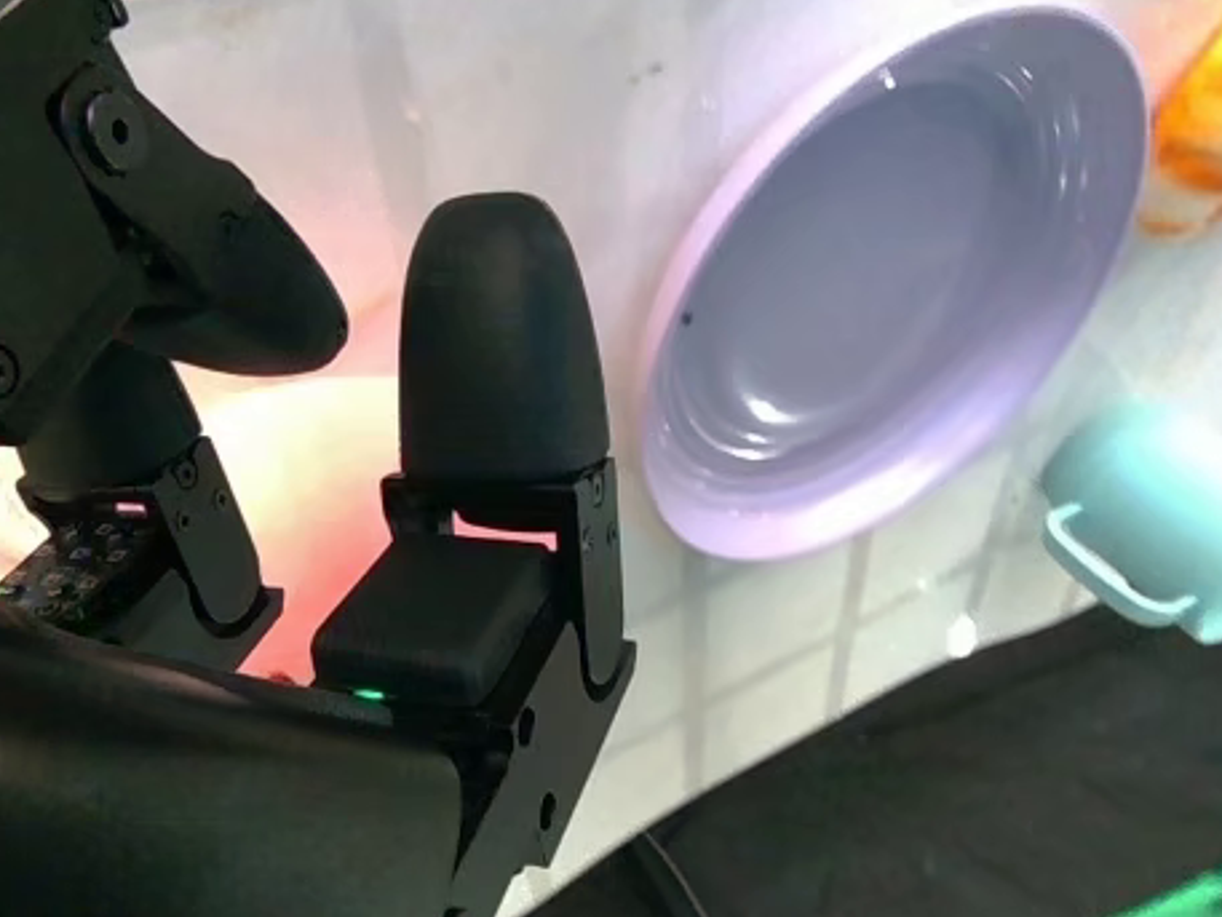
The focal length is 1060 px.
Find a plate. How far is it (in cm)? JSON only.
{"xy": [907, 284], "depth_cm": 36.3}
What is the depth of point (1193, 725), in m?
0.859
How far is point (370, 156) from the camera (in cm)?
24.9
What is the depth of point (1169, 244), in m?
0.422
